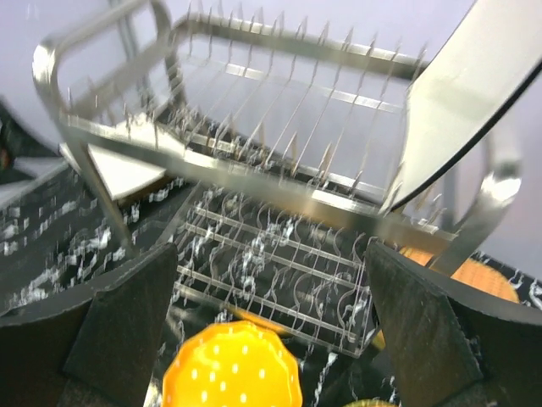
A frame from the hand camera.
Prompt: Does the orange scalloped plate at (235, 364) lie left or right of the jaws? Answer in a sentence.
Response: Compared with the jaws, the orange scalloped plate at (235, 364) is off to the left.

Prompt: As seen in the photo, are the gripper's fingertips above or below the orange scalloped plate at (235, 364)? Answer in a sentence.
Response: In the photo, the gripper's fingertips are above the orange scalloped plate at (235, 364).

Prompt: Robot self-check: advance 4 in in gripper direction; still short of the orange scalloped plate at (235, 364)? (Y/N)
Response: N

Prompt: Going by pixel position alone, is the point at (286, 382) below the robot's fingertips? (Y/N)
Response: Y.

